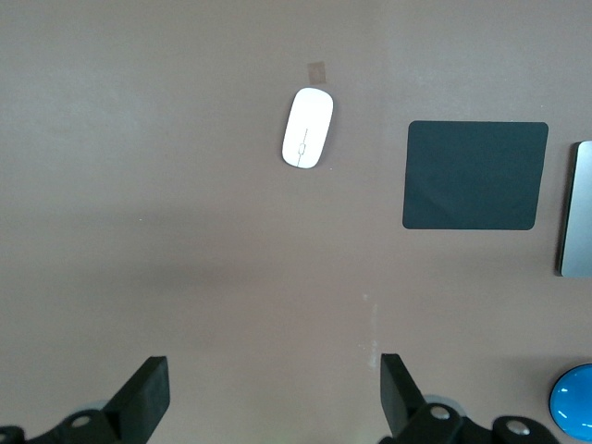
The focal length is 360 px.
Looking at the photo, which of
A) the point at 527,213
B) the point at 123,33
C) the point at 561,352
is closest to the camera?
the point at 123,33

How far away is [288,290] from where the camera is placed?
1.903 feet

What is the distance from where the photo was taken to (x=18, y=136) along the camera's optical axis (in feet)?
1.740

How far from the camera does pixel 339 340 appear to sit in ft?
1.962

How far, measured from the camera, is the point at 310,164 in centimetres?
52.7

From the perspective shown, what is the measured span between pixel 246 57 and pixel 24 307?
0.540 metres

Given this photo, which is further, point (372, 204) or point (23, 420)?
point (23, 420)

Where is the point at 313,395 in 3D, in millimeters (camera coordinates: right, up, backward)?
(25, -295, -621)

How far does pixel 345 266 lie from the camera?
0.571m

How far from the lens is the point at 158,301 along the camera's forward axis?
58.5cm

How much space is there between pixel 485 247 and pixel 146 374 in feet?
1.819

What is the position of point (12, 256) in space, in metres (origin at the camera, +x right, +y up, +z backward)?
(-0.460, -0.049, -0.570)

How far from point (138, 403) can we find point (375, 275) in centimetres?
48.4

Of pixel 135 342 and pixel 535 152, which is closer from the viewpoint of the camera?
pixel 535 152

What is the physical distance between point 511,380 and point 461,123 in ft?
1.463

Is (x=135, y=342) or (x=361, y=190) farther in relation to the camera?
(x=135, y=342)

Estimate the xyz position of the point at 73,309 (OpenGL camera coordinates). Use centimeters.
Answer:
(-37.4, -13.8, -58.9)

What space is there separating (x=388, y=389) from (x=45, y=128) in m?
0.604

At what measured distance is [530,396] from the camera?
61.8cm

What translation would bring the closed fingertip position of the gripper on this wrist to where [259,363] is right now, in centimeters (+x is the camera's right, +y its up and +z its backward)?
(-5.7, -17.1, -44.4)

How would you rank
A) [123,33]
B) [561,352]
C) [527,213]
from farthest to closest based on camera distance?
[561,352]
[527,213]
[123,33]

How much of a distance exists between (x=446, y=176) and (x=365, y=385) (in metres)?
0.374

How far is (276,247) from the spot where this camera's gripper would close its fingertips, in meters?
0.402

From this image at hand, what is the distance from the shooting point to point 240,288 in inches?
22.81

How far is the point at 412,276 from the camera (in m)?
0.573

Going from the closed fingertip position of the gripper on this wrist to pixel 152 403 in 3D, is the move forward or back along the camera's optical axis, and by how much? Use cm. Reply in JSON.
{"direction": "back", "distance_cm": 3.0}

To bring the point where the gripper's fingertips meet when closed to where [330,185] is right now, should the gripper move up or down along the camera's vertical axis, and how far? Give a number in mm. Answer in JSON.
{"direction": "up", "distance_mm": 124}
